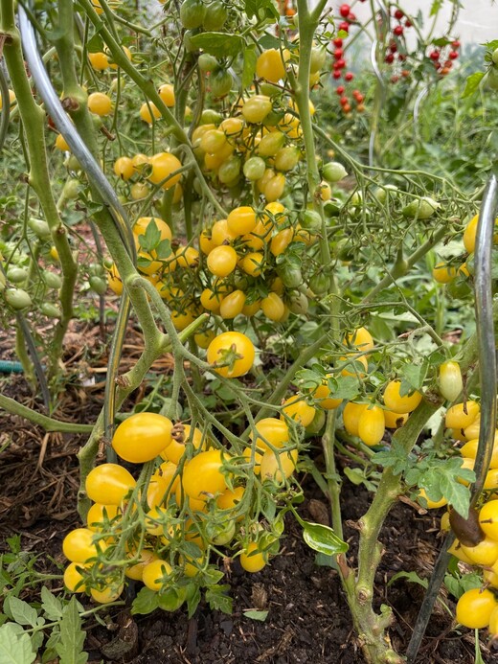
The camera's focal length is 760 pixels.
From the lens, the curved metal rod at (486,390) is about 40.3 cm away.
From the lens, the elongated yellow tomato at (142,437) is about 43.4 cm away.
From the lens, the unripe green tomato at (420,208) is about 54.8 cm away.
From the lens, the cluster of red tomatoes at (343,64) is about 155.3 cm away.
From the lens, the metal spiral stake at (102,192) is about 45.3 cm away.
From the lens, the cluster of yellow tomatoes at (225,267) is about 53.2 cm away.
